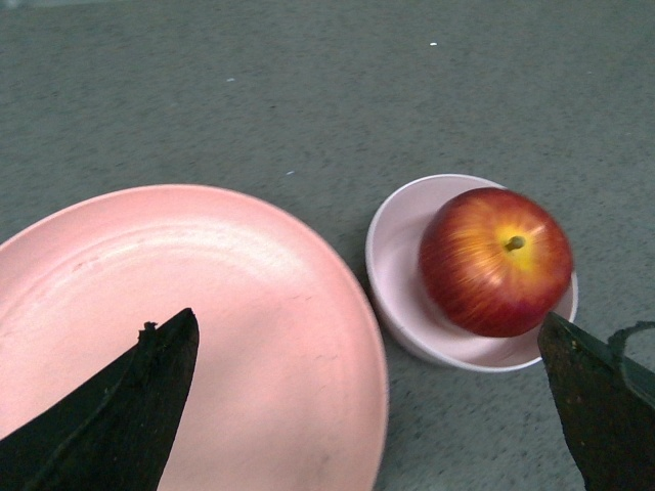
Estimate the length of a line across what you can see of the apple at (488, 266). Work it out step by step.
Actual span ≈ 7.3 cm
Edge pixels: (447, 316), (539, 207)
Span in pixels = sqrt((539 - 447)^2 + (316 - 207)^2) = 143 px
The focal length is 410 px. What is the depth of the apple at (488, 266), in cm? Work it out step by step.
Distance = focal length * actual span / span in pixels = 410 * 7.3 / 143 = 20.9 cm
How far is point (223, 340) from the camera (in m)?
0.225
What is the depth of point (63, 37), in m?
0.339
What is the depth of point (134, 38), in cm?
34.8
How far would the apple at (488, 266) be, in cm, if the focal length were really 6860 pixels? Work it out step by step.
Distance = focal length * actual span / span in pixels = 6860 * 7.3 / 143 = 350.2 cm
